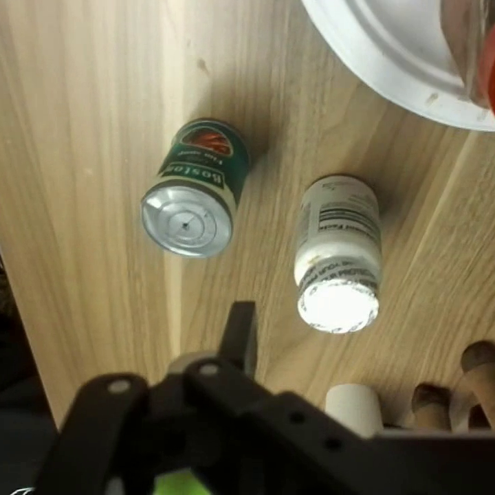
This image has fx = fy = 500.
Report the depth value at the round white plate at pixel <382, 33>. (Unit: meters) 0.224 m
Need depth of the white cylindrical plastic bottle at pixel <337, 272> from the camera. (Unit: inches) 9.3 in
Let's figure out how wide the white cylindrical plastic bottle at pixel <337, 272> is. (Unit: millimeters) 42 mm
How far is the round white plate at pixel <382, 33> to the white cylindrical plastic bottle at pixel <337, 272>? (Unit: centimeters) 10.9 cm
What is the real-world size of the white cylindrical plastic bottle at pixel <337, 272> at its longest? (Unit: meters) 0.089 m
